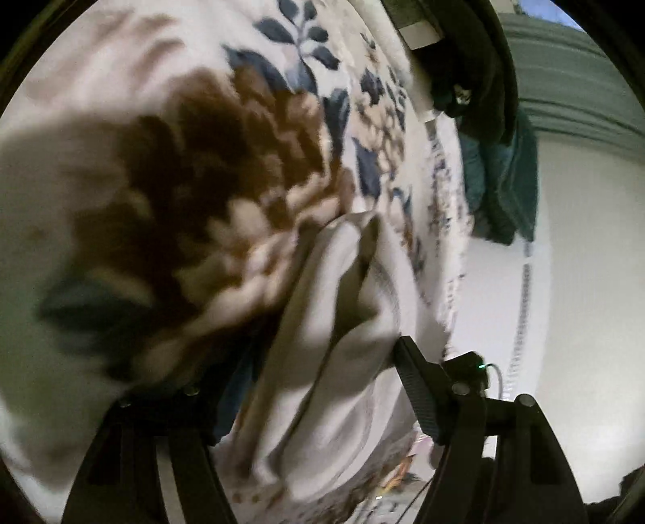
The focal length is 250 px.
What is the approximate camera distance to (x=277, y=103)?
0.09 metres

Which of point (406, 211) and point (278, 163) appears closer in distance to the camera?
point (278, 163)

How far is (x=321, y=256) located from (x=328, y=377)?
0.06 meters

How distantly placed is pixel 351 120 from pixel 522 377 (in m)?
1.11

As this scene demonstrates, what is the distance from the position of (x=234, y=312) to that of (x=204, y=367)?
0.079 feet

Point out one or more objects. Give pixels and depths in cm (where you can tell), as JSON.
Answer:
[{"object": "pale floor", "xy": [585, 282]}, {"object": "flowered blanket", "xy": [169, 169], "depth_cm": 5.9}, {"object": "cable", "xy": [499, 375]}, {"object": "white garment", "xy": [338, 334]}]

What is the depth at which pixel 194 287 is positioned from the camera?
0.07 meters

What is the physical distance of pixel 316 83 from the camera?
4.12 inches

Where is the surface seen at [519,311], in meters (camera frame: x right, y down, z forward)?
(0.829, 0.152, 0.792)

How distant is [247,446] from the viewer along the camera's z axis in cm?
9.5

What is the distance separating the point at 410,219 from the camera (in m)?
0.26

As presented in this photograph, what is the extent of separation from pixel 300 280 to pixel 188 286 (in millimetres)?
54

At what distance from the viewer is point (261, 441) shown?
0.09 meters

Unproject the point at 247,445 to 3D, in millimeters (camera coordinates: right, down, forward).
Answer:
(-37, 82, 95)

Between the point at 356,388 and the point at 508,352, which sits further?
the point at 508,352

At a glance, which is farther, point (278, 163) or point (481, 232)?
point (481, 232)

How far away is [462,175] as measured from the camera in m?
0.64

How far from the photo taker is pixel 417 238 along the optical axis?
28.6 centimetres
